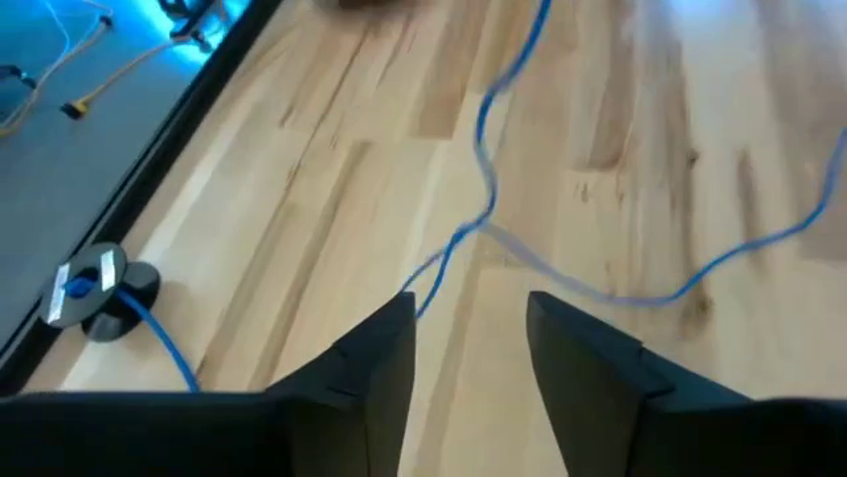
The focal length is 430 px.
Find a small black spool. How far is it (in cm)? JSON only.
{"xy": [98, 310], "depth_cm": 29.5}
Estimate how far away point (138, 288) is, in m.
0.320
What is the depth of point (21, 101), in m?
2.442
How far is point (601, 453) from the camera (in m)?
0.069
